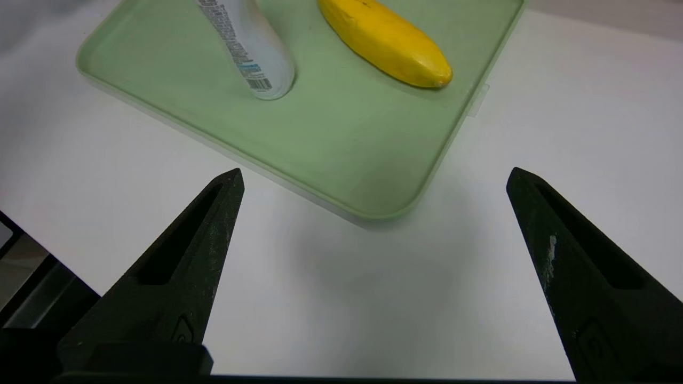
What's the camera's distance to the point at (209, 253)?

Roughly 0.090 meters

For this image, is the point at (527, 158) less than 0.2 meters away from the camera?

Nope

